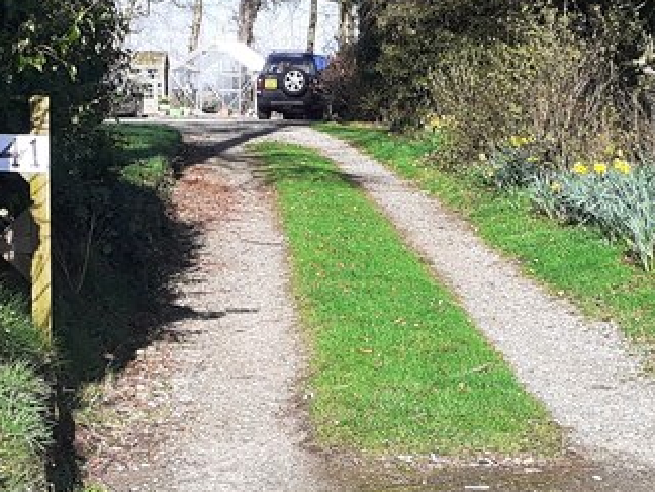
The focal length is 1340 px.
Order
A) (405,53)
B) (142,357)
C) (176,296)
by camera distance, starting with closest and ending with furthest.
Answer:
(142,357), (176,296), (405,53)

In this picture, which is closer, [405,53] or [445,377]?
[445,377]

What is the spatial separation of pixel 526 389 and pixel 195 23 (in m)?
49.9

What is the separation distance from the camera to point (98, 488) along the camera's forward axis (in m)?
7.28

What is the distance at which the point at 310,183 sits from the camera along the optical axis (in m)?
20.5

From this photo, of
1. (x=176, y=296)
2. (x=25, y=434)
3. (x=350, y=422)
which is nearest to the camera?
(x=25, y=434)

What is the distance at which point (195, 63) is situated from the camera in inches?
2017

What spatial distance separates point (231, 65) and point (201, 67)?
49.0 inches

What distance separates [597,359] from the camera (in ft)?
34.0

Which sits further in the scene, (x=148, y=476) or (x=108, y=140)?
(x=108, y=140)

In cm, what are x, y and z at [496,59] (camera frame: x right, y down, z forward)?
(277, -302, 2200)

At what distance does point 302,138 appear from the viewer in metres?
29.7

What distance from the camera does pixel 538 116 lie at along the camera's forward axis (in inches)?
732

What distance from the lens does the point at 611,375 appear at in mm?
9852

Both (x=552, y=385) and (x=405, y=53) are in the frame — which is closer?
(x=552, y=385)

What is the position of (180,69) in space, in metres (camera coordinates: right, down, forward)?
(-5.50, -6.62, 51.85)

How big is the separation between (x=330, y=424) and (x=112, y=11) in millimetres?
4722

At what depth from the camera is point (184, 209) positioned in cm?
1819

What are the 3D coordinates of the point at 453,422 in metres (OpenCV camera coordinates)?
(0.79, 1.10, 8.31)

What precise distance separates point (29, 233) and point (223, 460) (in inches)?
87.4

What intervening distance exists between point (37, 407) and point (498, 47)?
53.6 feet

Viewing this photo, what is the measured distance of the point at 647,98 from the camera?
17.1 meters

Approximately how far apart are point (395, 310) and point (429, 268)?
113 inches
